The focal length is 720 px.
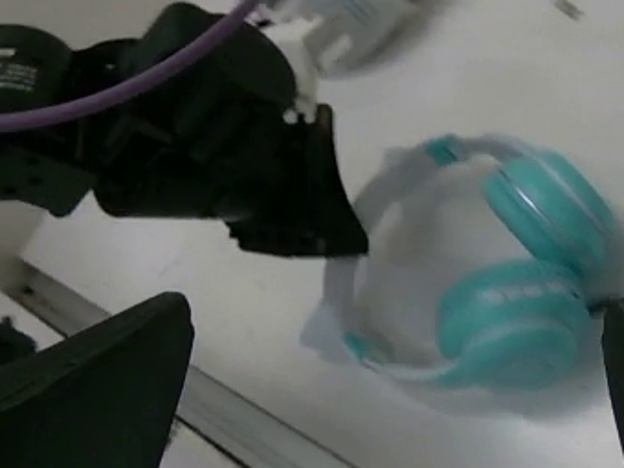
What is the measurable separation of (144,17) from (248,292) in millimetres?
452

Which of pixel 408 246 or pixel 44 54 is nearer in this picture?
pixel 44 54

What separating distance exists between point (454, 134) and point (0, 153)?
0.338 meters

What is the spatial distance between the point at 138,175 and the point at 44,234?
21.20 inches

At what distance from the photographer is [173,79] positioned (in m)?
0.349

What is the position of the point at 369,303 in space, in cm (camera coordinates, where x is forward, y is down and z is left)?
(54.0, 5.2, -4.4)

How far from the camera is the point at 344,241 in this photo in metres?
0.515

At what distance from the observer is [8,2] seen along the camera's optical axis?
0.816m

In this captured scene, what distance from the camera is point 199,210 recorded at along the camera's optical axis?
41.4cm

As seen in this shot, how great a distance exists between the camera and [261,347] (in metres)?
0.587

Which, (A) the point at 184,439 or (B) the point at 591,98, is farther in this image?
(A) the point at 184,439

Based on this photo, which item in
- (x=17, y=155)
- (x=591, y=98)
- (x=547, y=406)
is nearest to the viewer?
(x=17, y=155)

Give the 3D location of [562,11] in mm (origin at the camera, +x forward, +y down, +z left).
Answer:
(553, -179, -201)

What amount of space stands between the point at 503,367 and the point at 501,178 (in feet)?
0.382

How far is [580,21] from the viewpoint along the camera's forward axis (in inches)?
21.11

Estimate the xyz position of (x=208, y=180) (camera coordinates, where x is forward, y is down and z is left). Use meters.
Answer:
(0.401, -0.029, 0.055)

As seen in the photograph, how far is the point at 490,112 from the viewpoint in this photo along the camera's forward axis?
1.808 feet

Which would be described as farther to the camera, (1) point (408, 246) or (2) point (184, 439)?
(2) point (184, 439)

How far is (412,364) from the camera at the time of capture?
0.492m

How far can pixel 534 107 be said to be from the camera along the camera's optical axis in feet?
1.731

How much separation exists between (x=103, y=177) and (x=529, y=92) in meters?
0.324

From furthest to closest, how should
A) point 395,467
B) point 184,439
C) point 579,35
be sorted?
point 184,439 → point 579,35 → point 395,467

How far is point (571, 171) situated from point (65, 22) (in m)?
0.654
